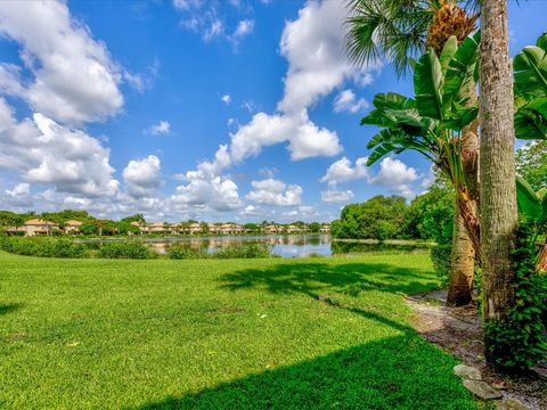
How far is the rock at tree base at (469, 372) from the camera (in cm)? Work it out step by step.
Edge pixels: (453, 370), (481, 373)
Real size ≈ 31.0 cm
Apparent size = √((481 - 453)² + (373 - 370)²) = 28 px
Focal length ≈ 270 px
Distance from the camera = focal length × real size / apparent size = 270 × 31.0 / 28 = 298.9 cm
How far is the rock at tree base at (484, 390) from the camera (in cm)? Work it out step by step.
Edge pixels: (462, 380), (501, 396)
Real size ≈ 41.2 cm
Apparent size = √((501 - 462)² + (396 - 380)²) = 42 px
Distance from the camera = focal length × real size / apparent size = 270 × 41.2 / 42 = 264.9 cm
